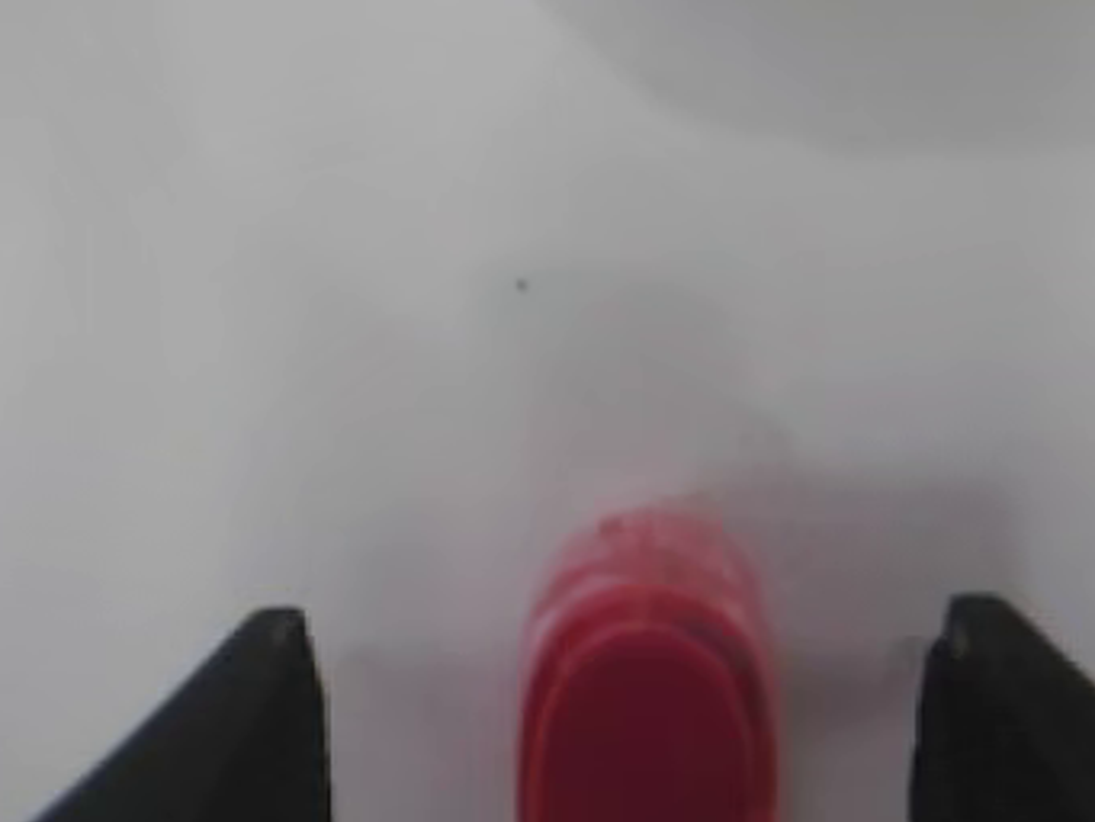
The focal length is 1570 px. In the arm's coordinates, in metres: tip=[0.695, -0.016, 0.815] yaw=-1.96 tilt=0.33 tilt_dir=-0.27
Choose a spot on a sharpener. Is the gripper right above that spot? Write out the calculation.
Sharpener: at (650, 813)
Where the gripper would land: (610, 647)
Gap right in the image ~ 0.003 m
Gap up in the image ~ -0.010 m
Image right, in the arm's axes = (cos(yaw), sin(yaw)) = (cos(-1.96), sin(-1.96)) = (-0.379, -0.925)
Image up, in the arm's axes = (-sin(yaw), cos(yaw)) = (0.925, -0.379)
Move = gap right * image right + gap up * image up = 0.003 * (-0.379, -0.925) + (-0.010) * (0.925, -0.379) = (-0.010, 0.001) m
Target = tip + move = (0.695, -0.016) + (-0.010, 0.001) = (0.685, -0.015) m
Distance to move = sqrt((-0.010)**2 + 0.001**2) = 0.010 m
Lined up (within 0.02 m)? 0.010 < 0.02, so yes
